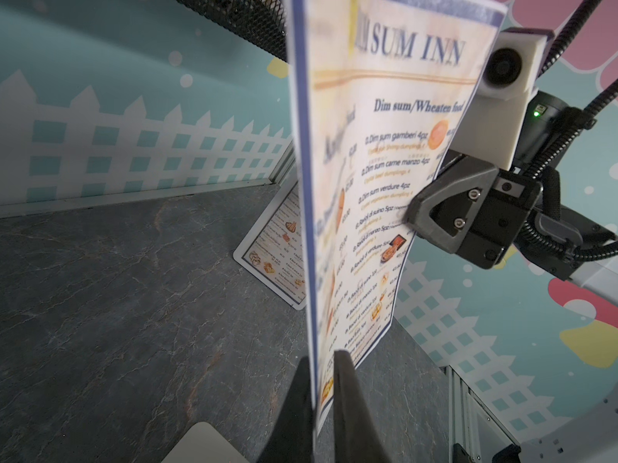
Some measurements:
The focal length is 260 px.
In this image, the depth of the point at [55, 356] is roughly eleven inches.
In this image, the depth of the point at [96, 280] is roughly thirteen inches.
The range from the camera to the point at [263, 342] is seventeen inches.
